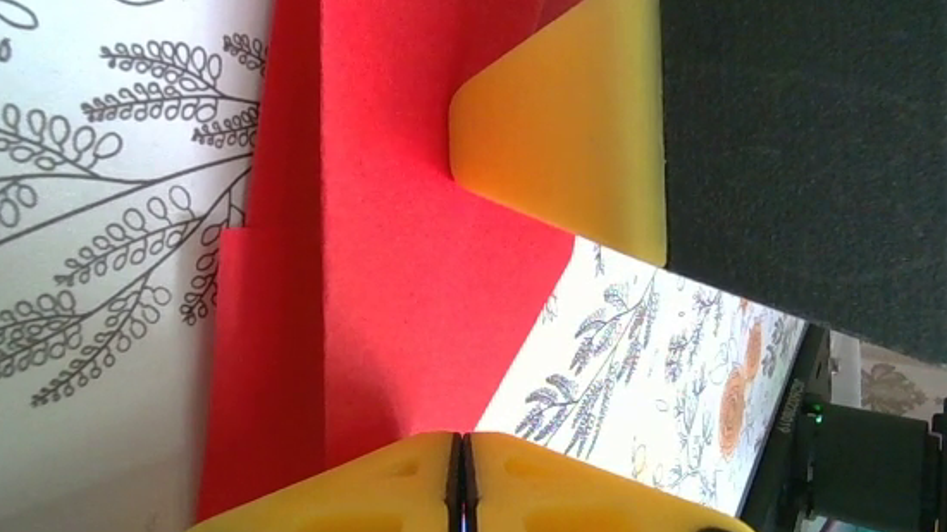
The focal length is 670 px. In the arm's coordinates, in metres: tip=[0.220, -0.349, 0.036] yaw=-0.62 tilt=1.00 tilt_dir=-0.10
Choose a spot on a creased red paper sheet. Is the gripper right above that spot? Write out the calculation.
Creased red paper sheet: pixel (381, 350)
Spot straight below the gripper: (366, 433)
Error right in the picture: about 0.002 m
Error up in the picture: about 0.013 m
Picture right, in the arm's axes = (cos(yaw), sin(yaw)) = (cos(-0.62), sin(-0.62)) = (0.814, -0.581)
Picture up, in the arm's axes = (-sin(yaw), cos(yaw)) = (0.581, 0.814)
Move = error right * picture right + error up * picture up = 0.002 * (0.814, -0.581) + 0.013 * (0.581, 0.814) = (0.009, 0.009) m
Goal = tip + move = (0.220, -0.349) + (0.009, 0.009) = (0.229, -0.340) m
Distance to move = sqrt(0.009^2 + 0.009^2) = 0.013 m
Lined up (within 0.02 m)? 0.013 < 0.02, so yes
